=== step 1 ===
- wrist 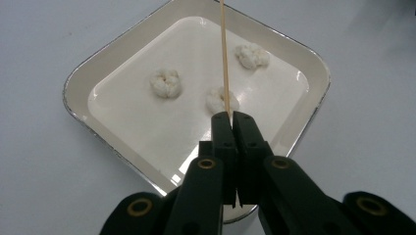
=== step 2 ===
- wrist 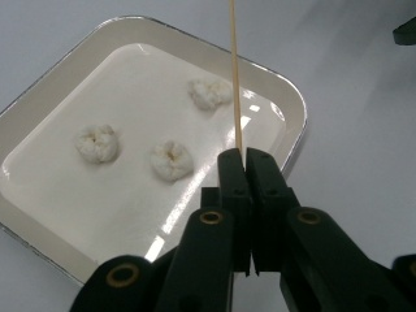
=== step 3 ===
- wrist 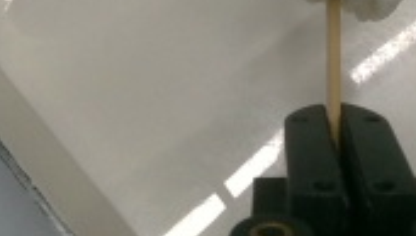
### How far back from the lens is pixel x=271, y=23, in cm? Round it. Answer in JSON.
{"answer_cm": 13}

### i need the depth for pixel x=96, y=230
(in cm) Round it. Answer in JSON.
{"answer_cm": 11}

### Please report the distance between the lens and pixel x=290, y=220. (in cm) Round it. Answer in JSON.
{"answer_cm": 7}

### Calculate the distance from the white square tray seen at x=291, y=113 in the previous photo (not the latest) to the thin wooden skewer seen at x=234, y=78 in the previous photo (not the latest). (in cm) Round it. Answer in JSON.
{"answer_cm": 4}

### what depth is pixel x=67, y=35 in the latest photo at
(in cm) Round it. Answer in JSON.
{"answer_cm": 13}

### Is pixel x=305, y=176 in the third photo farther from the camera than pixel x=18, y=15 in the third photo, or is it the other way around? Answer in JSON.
{"answer": "pixel x=18, y=15 in the third photo"}

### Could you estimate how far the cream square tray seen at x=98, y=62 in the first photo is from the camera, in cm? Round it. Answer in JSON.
{"answer_cm": 16}

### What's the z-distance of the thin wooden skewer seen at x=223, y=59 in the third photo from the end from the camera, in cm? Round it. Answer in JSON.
{"answer_cm": 18}

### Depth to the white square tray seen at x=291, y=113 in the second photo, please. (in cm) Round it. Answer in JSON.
{"answer_cm": 17}

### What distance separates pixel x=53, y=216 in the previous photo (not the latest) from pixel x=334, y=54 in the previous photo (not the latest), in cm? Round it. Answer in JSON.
{"answer_cm": 21}

